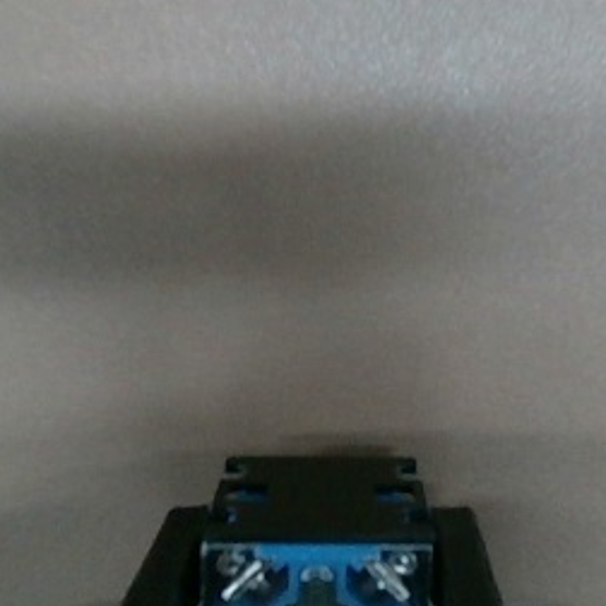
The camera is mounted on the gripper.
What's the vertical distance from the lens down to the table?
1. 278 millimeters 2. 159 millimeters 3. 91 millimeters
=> 2
